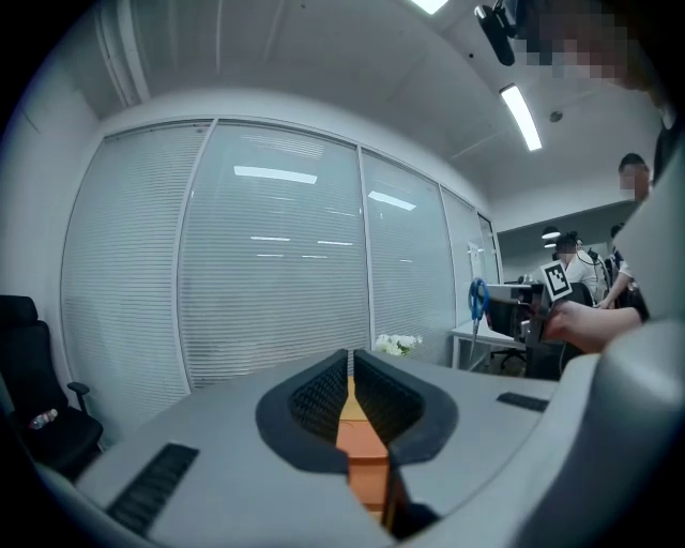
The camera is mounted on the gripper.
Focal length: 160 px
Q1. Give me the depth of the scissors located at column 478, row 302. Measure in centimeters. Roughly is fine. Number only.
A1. 25

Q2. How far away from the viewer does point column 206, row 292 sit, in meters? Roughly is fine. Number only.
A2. 0.65

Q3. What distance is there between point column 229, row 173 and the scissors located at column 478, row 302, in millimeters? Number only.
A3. 1209

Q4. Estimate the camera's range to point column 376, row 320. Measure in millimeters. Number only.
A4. 1043

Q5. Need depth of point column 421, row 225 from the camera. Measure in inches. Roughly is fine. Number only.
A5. 54

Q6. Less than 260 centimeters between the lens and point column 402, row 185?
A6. yes

